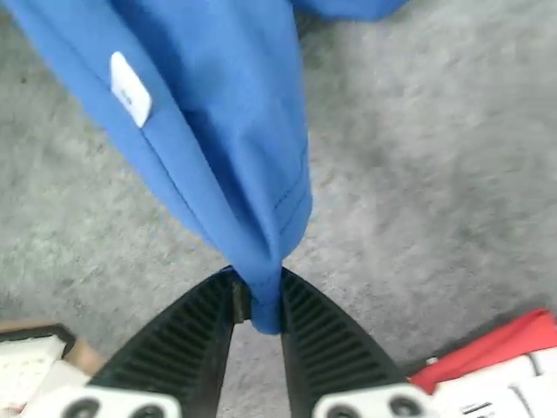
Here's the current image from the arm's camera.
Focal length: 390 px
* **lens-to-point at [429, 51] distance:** 208 mm
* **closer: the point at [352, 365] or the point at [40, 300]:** the point at [352, 365]
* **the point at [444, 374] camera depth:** 259 mm
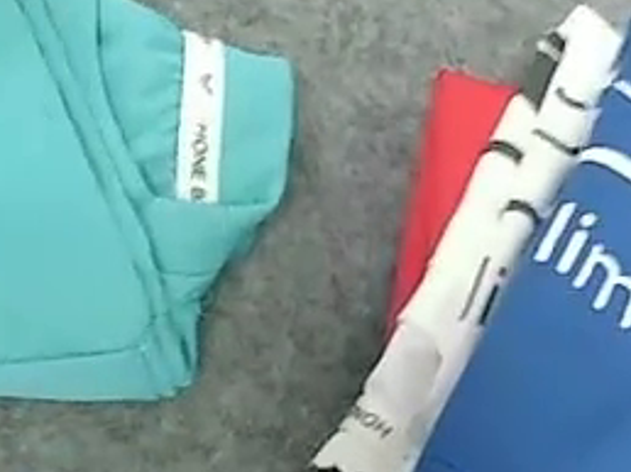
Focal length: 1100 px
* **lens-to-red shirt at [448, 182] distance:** 304 mm
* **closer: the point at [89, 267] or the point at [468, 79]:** the point at [89, 267]
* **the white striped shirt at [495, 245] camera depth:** 287 mm
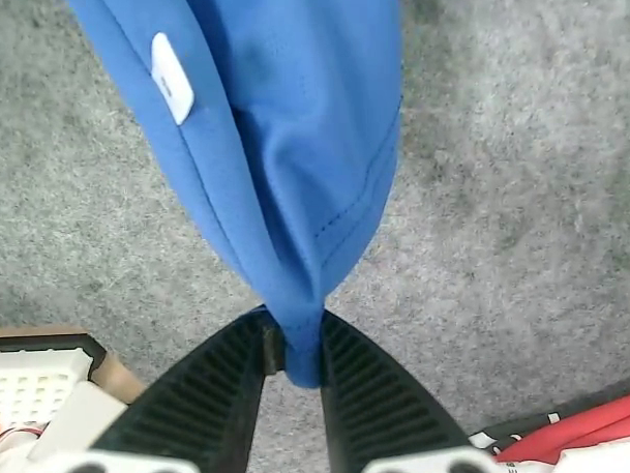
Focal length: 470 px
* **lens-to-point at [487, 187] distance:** 201 mm
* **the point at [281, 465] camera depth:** 287 mm
